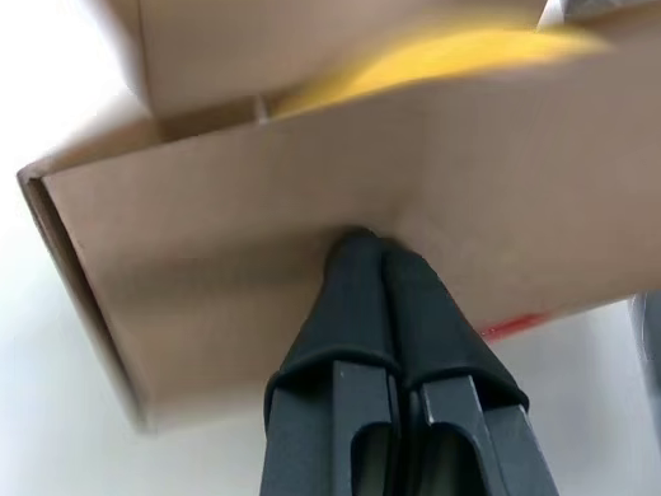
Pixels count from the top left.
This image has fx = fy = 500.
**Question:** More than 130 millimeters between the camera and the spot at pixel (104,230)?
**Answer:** no

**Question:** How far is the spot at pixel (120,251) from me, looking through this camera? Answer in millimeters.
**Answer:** The spot at pixel (120,251) sits about 96 millimeters away.

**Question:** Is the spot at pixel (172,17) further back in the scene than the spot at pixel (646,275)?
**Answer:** yes

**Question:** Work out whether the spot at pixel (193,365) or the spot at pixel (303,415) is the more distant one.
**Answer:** The spot at pixel (193,365) sits farther back.

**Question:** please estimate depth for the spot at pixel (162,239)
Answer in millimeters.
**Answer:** Looks like 96 millimeters.

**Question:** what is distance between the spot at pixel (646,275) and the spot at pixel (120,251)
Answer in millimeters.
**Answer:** roughly 115 millimeters

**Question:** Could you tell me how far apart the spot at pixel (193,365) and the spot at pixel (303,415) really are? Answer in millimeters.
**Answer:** The distance is about 54 millimeters.

